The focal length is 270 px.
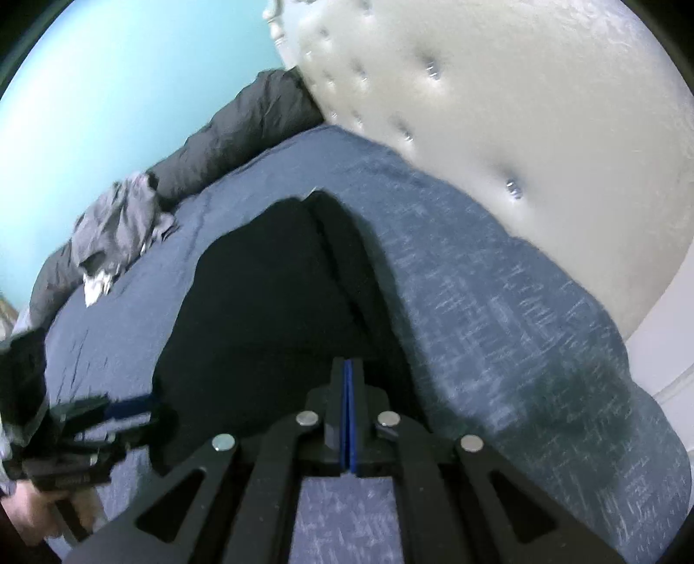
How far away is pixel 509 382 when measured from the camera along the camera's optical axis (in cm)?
12.2

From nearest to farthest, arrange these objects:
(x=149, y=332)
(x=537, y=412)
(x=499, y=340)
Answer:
(x=537, y=412)
(x=499, y=340)
(x=149, y=332)

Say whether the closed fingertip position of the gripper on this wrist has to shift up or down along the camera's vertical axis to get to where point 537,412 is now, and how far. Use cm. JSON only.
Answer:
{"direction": "down", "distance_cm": 2.5}

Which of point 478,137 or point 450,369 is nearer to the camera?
point 450,369

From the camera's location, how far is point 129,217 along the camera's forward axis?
58.8 cm

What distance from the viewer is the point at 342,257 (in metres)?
0.209

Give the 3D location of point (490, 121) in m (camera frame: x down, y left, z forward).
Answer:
(-0.132, -0.107, 0.145)

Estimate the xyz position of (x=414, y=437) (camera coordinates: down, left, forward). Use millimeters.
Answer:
(41, -19, 69)

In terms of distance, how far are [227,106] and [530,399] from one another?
2.970 ft

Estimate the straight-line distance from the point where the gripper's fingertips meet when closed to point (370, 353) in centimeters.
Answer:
2.3

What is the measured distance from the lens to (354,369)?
10.7cm

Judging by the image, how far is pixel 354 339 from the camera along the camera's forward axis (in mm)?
156

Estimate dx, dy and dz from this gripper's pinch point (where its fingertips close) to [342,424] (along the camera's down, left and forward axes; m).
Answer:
(0.004, 0.003, -0.050)

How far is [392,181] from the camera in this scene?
277 millimetres

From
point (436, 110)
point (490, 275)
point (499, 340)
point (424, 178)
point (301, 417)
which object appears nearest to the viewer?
point (301, 417)

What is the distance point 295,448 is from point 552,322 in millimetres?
158

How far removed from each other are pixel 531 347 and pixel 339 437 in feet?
0.406

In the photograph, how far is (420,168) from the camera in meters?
0.294

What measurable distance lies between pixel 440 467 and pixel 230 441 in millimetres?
61

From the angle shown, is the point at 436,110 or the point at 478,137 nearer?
the point at 478,137

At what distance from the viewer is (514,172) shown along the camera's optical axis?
0.155m

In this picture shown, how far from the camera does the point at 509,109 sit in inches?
4.78

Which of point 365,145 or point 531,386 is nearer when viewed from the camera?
point 531,386

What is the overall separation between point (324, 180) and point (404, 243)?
19.6 cm

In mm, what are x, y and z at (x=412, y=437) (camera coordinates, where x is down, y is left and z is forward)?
(41, -19, 69)

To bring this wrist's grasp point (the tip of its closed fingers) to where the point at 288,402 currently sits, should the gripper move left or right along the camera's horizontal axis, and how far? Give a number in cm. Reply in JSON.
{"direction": "left", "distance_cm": 3.6}

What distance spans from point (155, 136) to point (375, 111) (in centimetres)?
108.2
